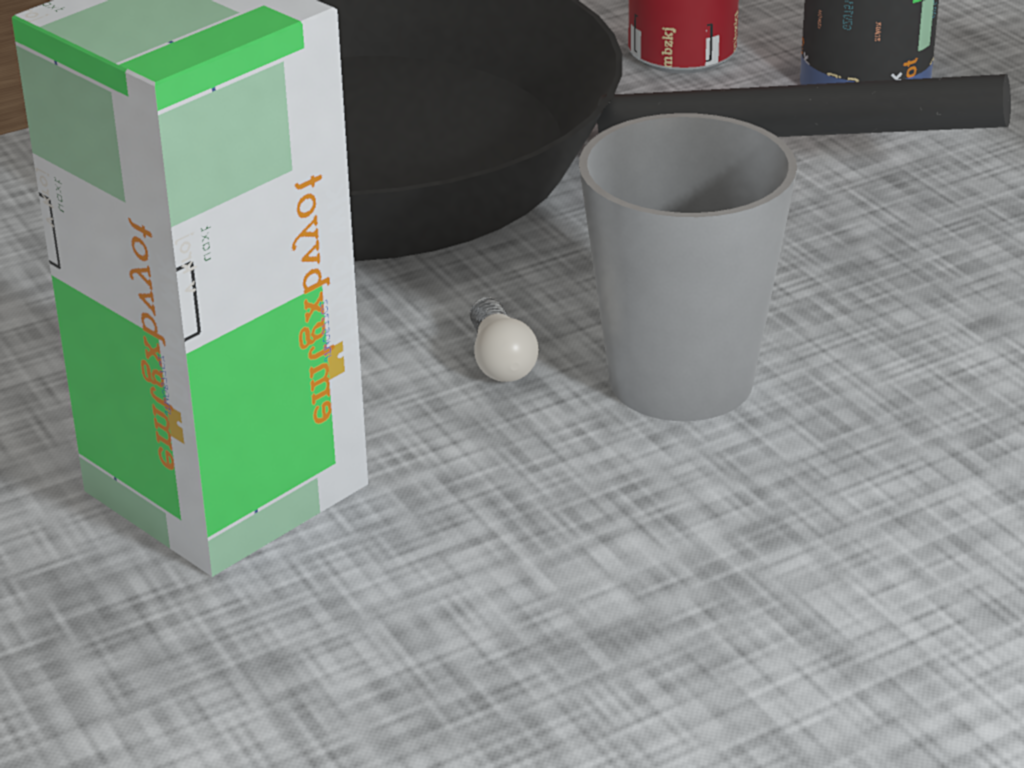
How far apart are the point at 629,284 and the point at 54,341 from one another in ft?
0.792

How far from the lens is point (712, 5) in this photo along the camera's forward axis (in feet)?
3.491

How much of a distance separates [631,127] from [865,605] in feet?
0.670

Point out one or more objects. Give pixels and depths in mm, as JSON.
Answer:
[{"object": "box", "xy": [200, 260], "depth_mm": 707}, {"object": "cup", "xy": [685, 265], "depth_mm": 794}]

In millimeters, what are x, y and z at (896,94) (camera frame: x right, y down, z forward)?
(157, -118, 919)

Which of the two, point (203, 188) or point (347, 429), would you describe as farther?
point (347, 429)

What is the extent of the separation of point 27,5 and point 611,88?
8.305 ft

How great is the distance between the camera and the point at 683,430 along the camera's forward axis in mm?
838

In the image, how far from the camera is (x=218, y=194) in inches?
27.62

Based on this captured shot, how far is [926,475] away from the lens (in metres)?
0.812

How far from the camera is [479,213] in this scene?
3.078 ft

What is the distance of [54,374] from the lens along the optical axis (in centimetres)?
87.6

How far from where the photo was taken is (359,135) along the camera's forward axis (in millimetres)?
1029

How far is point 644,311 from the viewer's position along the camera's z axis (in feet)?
2.667

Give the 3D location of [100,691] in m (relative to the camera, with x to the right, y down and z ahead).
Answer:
(-0.132, 0.099, 0.723)

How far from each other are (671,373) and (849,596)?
118mm

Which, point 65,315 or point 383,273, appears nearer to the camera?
point 65,315

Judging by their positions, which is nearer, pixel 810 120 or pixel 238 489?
pixel 238 489
